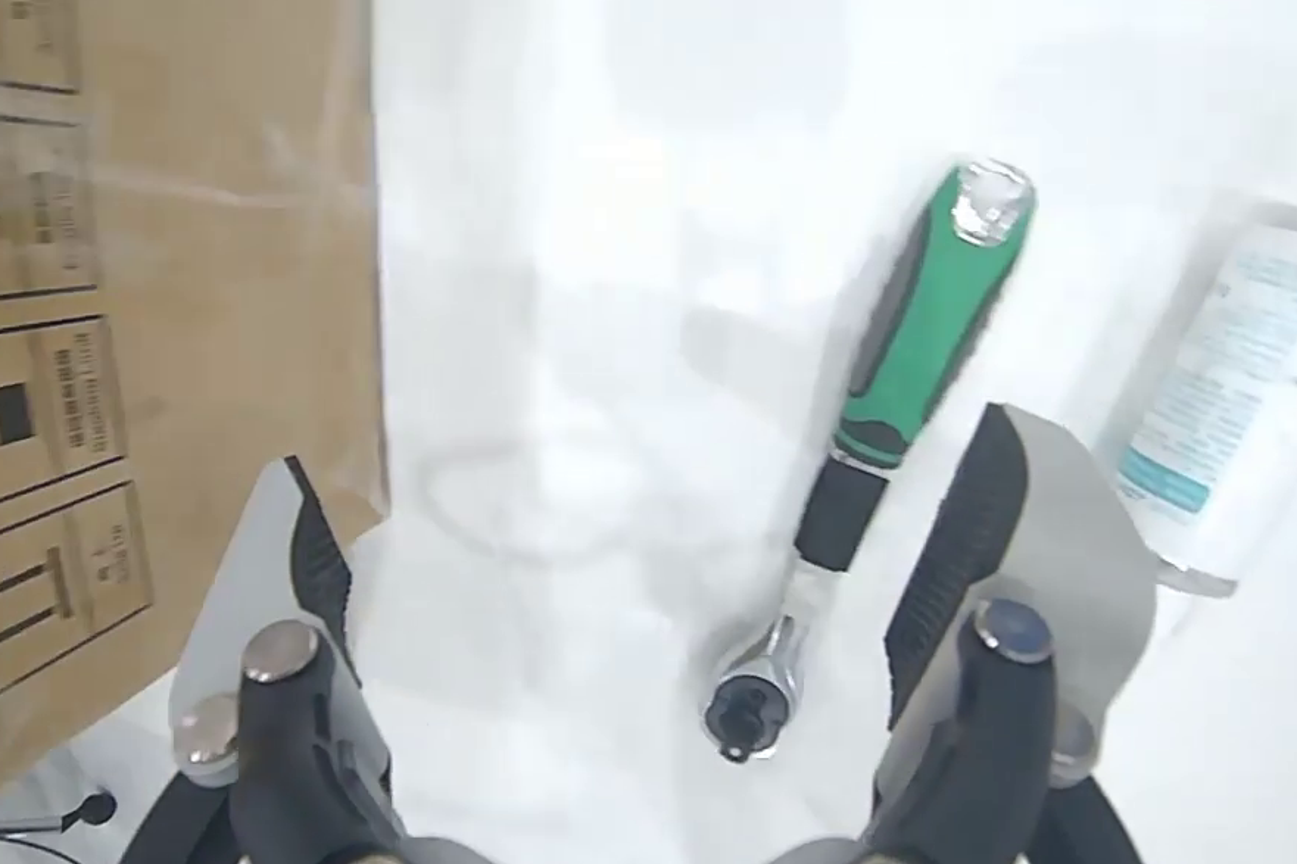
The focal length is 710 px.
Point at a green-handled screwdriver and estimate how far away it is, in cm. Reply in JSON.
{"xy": [963, 248], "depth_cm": 18.6}
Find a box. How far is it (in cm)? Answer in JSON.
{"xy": [61, 86], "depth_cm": 13.1}
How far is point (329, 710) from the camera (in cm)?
7.5
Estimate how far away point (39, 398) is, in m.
0.138
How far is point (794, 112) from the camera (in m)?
0.204
